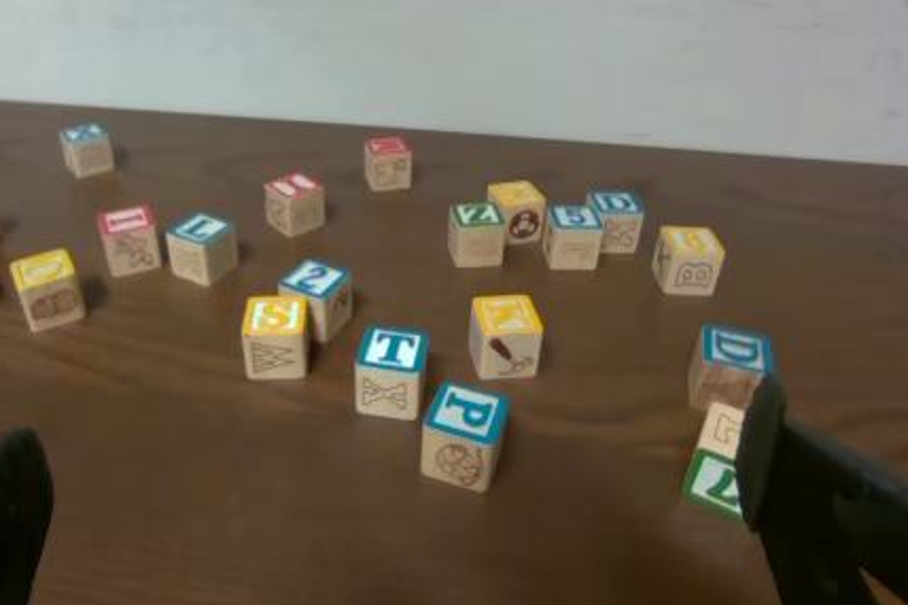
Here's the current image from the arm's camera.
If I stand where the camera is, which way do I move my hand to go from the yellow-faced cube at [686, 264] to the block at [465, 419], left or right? left
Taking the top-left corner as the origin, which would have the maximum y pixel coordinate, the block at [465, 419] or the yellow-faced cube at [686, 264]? the block
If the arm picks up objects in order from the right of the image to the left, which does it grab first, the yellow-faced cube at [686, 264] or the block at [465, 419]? the yellow-faced cube
